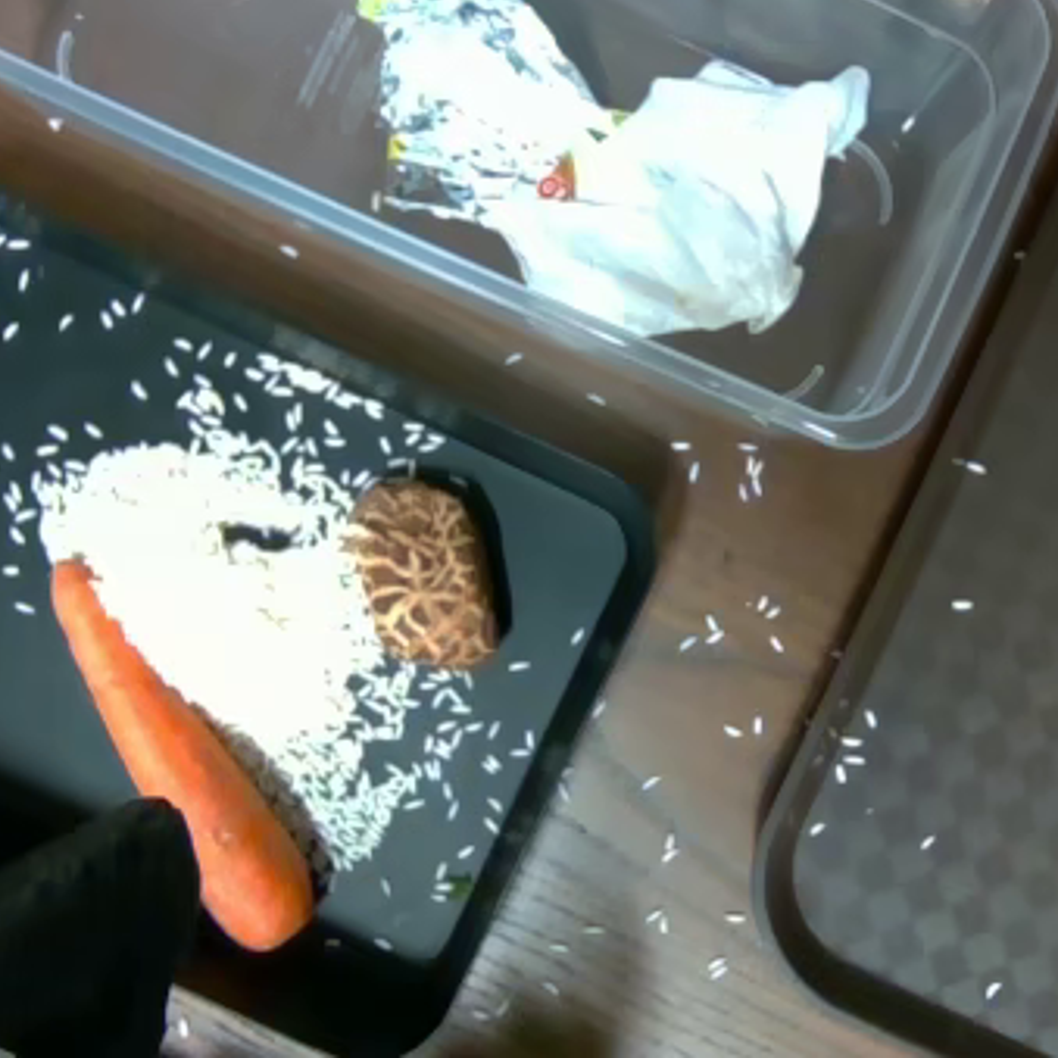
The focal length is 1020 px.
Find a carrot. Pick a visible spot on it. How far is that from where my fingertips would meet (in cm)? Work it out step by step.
Where the fingertips would meet: at (672, 856), depth ≈ 9.5 cm
Carrot: at (179, 759), depth ≈ 31.1 cm
Ahead = object depth - fingertip depth = 31.1 - 9.5 = 21.6 cm
Right of the fingertips ≈ -15.5 cm
Down from the fingertips ≈ 4.7 cm
Straight-line distance = √(ahead² + right² + down²) = √(21.6² + (-15.5)² + 4.7²) = 27.0 cm
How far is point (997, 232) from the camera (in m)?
0.26
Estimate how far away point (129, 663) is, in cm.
32.4
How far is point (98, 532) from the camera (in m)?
0.33
